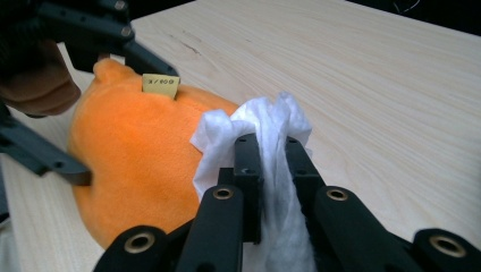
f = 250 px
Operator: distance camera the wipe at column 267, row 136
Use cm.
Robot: About 9.7 centimeters
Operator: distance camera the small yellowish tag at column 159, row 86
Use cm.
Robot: About 11.9 centimeters
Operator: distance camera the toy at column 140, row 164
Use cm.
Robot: About 9.3 centimeters
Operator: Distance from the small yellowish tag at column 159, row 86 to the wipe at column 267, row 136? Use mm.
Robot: About 60 millimeters
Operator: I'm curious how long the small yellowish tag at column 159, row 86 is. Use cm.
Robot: About 1.7 centimeters
